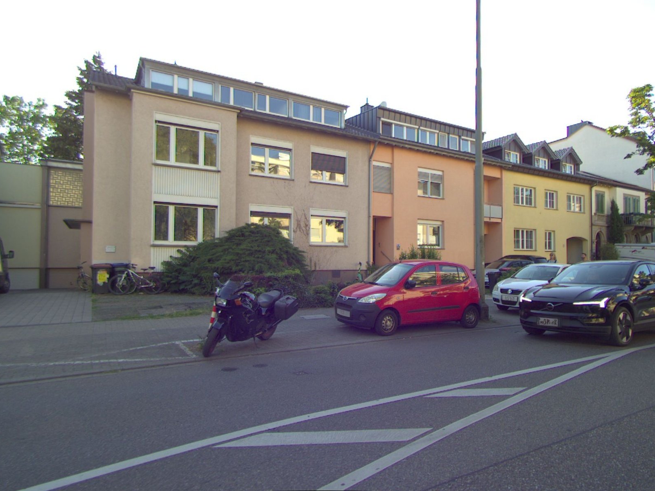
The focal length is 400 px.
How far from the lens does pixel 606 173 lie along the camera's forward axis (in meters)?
42.5

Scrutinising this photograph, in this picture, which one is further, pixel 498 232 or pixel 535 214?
pixel 535 214

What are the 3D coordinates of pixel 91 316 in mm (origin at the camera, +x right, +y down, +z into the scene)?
(-5587, 1611, 9525)

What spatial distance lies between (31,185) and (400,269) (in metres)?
24.2

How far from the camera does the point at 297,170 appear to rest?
66.2 feet

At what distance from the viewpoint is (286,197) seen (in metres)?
19.9

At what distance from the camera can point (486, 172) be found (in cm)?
2752

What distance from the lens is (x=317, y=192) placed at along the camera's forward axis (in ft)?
67.9

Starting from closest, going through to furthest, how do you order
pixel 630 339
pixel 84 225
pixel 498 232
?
pixel 630 339
pixel 84 225
pixel 498 232

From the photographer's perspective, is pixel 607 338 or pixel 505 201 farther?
pixel 505 201

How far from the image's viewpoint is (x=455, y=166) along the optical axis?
25876mm

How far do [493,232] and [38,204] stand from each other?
2910 centimetres

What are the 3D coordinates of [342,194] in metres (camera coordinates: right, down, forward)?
(0.77, -2.62, 21.53)

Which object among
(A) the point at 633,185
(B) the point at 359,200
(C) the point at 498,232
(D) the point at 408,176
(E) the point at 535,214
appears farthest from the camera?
(A) the point at 633,185

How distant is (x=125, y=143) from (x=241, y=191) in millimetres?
5048

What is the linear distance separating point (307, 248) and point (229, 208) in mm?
4688

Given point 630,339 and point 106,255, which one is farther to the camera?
point 106,255

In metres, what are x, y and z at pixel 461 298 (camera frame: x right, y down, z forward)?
(3.10, 1.17, 9.30)

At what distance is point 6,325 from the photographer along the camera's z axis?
822 cm

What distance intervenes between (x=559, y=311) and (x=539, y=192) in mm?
25478

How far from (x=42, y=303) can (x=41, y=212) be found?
50.8 ft

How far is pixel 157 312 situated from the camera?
33.2ft

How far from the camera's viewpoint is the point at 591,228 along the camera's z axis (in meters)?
34.0
